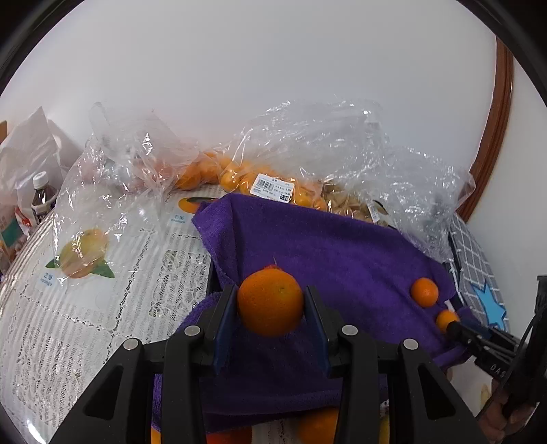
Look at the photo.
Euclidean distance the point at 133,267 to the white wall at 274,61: 0.373 m
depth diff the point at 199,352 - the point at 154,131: -0.137 m
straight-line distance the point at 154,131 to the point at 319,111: 0.241 m
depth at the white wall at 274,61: 0.270 m
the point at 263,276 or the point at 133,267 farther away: the point at 133,267
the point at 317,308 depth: 0.096 m
